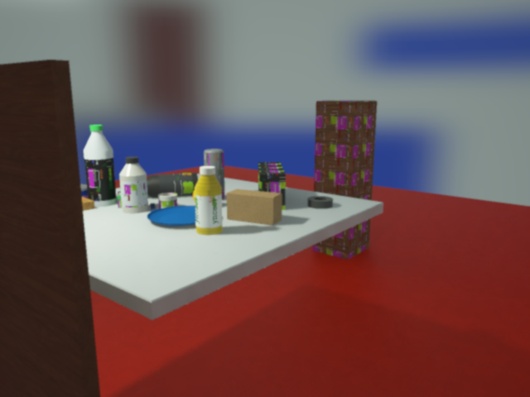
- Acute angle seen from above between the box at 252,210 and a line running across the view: 25°
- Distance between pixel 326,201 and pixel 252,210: 22 cm
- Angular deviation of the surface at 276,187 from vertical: 0°
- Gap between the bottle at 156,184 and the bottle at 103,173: 4 cm
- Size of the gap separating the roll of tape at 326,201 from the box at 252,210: 14 cm
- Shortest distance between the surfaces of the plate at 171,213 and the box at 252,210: 2 cm
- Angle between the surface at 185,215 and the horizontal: 1°
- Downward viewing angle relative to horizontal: 13°
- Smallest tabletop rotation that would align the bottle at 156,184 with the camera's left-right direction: 18°
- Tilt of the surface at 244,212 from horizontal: 90°
